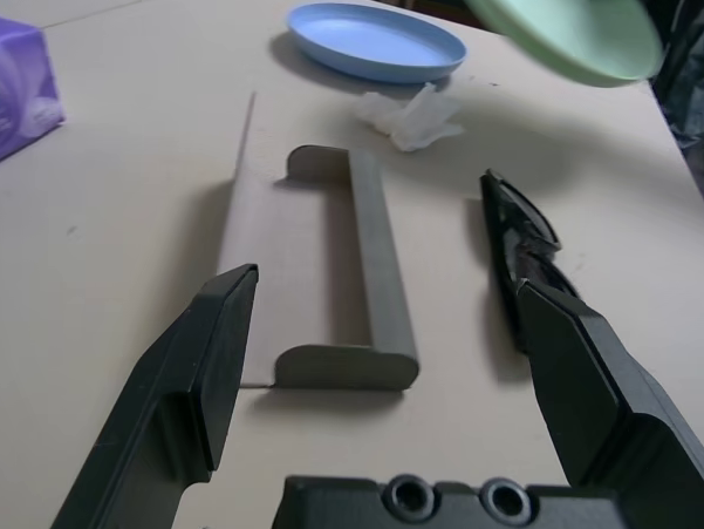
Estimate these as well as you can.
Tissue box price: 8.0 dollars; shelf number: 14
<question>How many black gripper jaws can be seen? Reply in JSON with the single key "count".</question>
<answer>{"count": 2}</answer>
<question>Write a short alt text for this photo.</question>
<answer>A black gripper reaches over a pale table that holds a grey metal holder, dark glasses, a crumpled tissue and some tableware.</answer>
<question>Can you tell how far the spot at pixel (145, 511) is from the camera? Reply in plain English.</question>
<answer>Depth: 0.070 m.</answer>
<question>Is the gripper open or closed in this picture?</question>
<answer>The gripper is open, with a wide gap between its two jaws.</answer>
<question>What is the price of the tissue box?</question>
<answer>The tissue box costs 8.0 dollars.</answer>
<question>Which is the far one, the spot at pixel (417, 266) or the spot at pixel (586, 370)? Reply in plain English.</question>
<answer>the spot at pixel (417, 266)</answer>
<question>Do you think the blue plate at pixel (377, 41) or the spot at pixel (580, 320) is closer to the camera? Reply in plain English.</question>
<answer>Should be the spot at pixel (580, 320).</answer>
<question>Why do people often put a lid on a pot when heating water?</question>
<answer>A lid keeps the heat in, so the water boils sooner.</answer>
